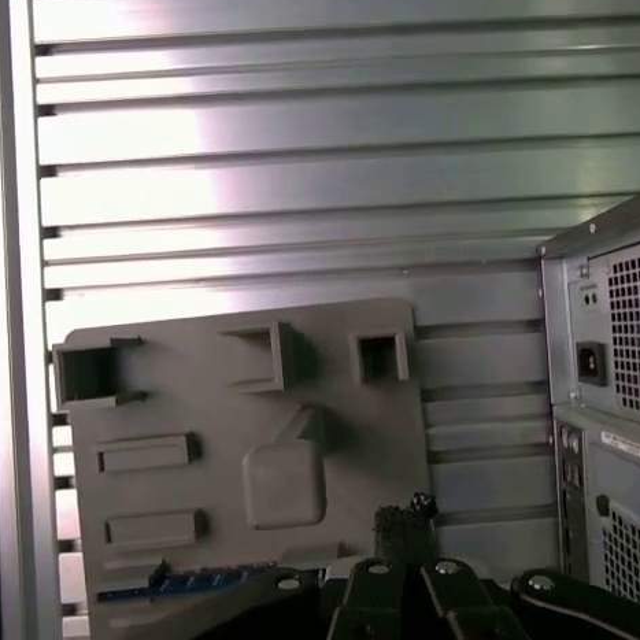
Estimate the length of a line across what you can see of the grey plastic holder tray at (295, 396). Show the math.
True size ≈ 21.6 cm
Edge pixels: (77, 486), (424, 450)
Size in the image = √((424 - 77)² + (486 - 450)²) = 349 px
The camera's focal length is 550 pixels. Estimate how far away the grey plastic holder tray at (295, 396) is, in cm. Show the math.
Depth = focal length × true size / size in the image = 550 × 21.6 / 349 = 34.0 cm
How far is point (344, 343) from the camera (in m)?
0.338
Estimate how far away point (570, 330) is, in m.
0.333
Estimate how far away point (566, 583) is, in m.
0.112
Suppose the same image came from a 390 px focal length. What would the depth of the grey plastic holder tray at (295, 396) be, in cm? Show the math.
Depth = focal length × true size / size in the image = 390 × 21.6 / 349 = 24.1 cm
